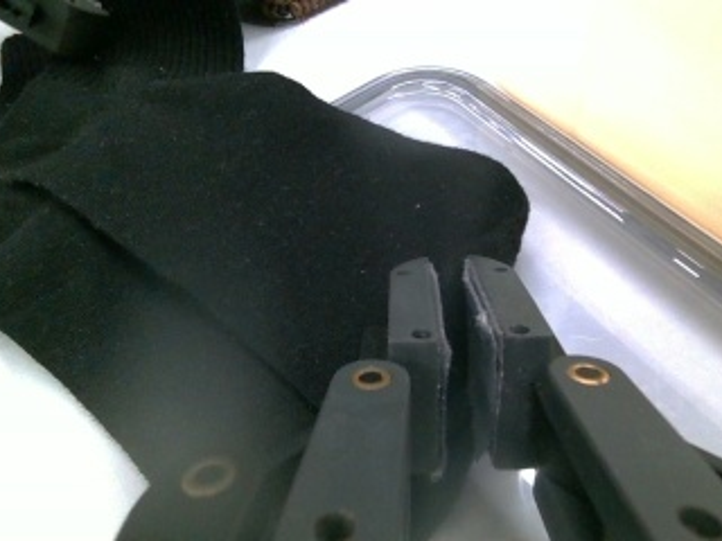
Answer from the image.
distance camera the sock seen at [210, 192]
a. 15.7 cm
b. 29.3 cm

a

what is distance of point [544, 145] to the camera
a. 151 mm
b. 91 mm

a

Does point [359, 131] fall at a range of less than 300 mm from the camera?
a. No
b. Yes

b

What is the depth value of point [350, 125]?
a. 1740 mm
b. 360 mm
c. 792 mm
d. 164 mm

d

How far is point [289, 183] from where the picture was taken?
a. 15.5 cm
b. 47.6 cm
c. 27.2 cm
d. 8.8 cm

a

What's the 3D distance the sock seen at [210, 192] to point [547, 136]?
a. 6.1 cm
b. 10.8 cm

b

